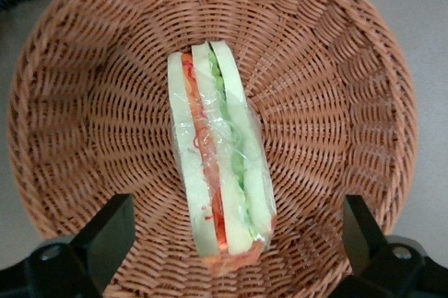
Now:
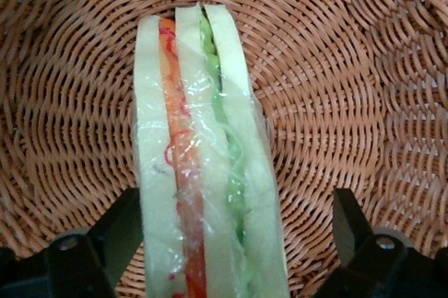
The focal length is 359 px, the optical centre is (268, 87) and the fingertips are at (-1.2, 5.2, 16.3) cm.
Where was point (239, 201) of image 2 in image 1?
[240, 166]
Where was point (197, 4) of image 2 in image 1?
[206, 41]
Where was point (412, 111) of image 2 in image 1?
[365, 102]
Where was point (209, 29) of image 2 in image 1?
[215, 59]
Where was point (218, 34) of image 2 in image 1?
[221, 62]
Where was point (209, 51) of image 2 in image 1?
[216, 74]
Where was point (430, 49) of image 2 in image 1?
[368, 58]
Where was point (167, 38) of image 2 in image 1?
[187, 67]
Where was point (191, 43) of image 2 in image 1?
[203, 70]
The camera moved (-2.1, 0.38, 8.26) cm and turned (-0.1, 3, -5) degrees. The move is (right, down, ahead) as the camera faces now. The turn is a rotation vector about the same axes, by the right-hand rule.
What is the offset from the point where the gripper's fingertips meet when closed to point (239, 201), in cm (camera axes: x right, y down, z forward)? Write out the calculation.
Same point in image 1: (240, 166)
Lens distortion: small
Corrected for the turn = (240, 166) rotated by (0.1, -3, 5) degrees = (214, 162)
Parallax in y = 162 − 201 = -39 px
Pixels from centre = 162 − 87 = 75 px
Depth = (focal length × move down − pixels from centre × move ahead) / parallax = (359 × 0.38 − 75 × 8.26) / (-39) = (136.42 − 619.5) / (-39) = -483.08 / (-39) = 12.4 cm
Right of the camera = (x − centre x) × depth / focal length = (239 − 268) × 12.4 / 359 = -1.0 cm
Down from the camera = (y − centre y) × depth / focal length = (201 − 87) × 12.4 / 359 = 3.9 cm
From the fingertips = (right, down, depth) − fingertips = (-1.0, 3.9, 12.4) − (-1.2, 5.2, 16.3) = (0.2, -1.3, -3.9) cm
Between the fingers? no
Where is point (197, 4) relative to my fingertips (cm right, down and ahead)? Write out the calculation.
Same point in image 1: (206, 41)
Lens distortion: small
Corrected for the turn = (206, 41) rotated by (0.1, -3, 5) degrees = (191, 34)
Parallax in y = 34 − 4 = 30 px
Pixels from centre = 34 − 87 = -53 px
Depth = (focal length × move down − pixels from centre × move ahead) / parallax = (359 × 0.38 − (-53) × 8.26) / 30 = (136.42 − (-437.78)) / 30 = 574.2 / 30 = 19.1 cm
Right of the camera = (x − centre x) × depth / focal length = (197 − 268) × 19.1 / 359 = -3.8 cm
Down from the camera = (y − centre y) × depth / focal length = (4 − 87) × 19.1 / 359 = -4.4 cm
From the fingertips = (right, down, depth) − fingertips = (-3.8, -4.4, 19.1) − (-1.2, 5.2, 16.3) = (-2.6, -9.6, 2.8) cm
Between the fingers? no
